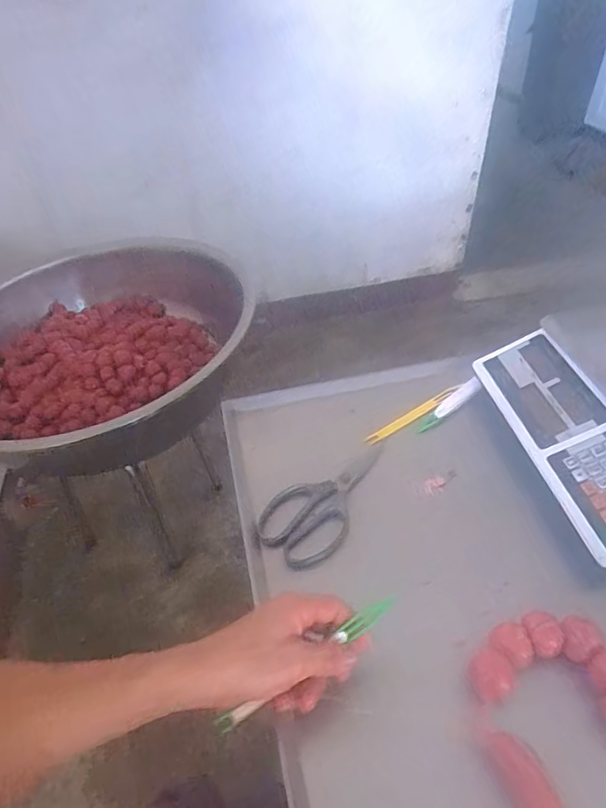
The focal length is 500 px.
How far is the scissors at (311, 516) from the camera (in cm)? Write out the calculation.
Edges: (259, 517), (378, 460)
True span across the view ~ 15.8 cm
Span in pixels = sqrt((378 - 259)**2 + (517 - 460)**2) = 132 px
Depth = focal length * true span / span in pixels = 500 * 15.8 / 132 = 59.8 cm
